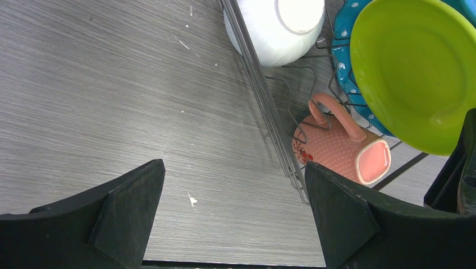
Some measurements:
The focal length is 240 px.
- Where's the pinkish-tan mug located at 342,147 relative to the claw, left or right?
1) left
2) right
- 2
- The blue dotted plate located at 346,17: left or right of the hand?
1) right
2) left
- 1
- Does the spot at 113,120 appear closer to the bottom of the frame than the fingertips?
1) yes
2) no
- 2
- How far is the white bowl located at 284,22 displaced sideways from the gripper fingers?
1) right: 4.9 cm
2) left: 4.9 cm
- 1
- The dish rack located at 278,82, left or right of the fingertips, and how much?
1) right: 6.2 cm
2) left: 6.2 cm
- 1
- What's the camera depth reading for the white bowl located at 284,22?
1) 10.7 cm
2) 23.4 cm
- 2
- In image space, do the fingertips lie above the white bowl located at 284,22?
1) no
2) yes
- 1
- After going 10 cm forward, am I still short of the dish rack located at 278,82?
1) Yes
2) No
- 1
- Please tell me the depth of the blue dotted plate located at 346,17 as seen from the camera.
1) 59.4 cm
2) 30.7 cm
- 2
